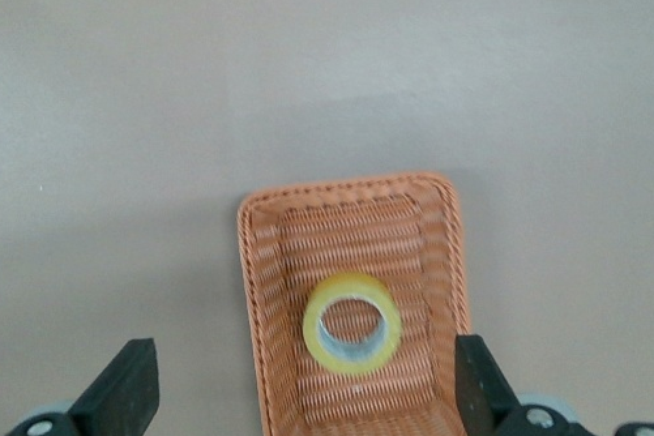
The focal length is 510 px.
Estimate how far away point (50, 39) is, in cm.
60.0
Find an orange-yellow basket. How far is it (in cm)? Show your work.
Location: (390, 227)
Edges: (253, 335), (467, 317)
Apparent span = sqrt((467 - 253)^2 + (335 - 317)^2) = 215 px
Real span: about 24.3 cm
Distance from the camera = focal length * real span / apparent span = 510 * 24.3 / 215 = 57.6 cm
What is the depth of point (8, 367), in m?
0.623
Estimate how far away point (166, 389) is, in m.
0.624
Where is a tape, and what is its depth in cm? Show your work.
Location: (346, 358)
Edges: (352, 273), (352, 373)
Apparent span = 373 - 273 = 100 px
Real span: about 11.6 cm
Distance from the camera = focal length * real span / apparent span = 510 * 11.6 / 100 = 59.2 cm
